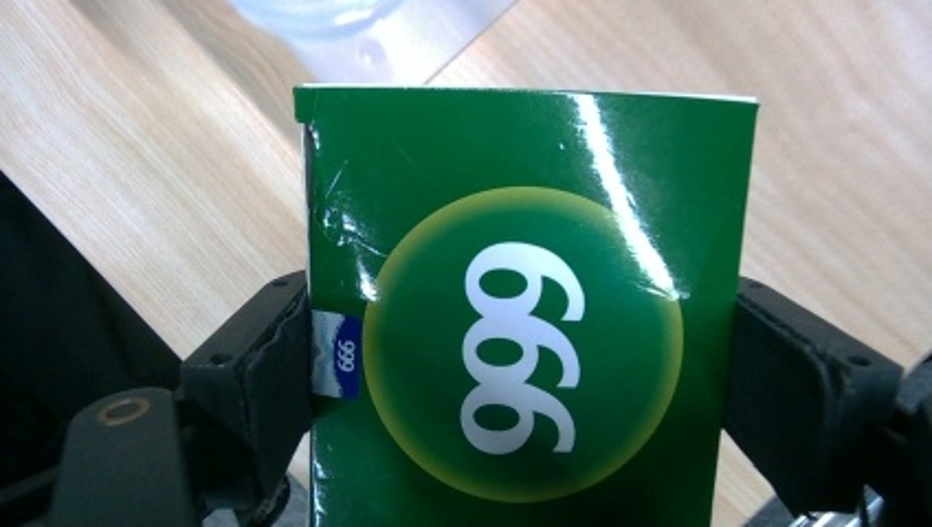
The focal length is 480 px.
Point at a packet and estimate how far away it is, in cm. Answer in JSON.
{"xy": [526, 214], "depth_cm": 8.0}
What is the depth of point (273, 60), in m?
0.224
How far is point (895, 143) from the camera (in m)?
0.228
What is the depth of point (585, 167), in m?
0.079
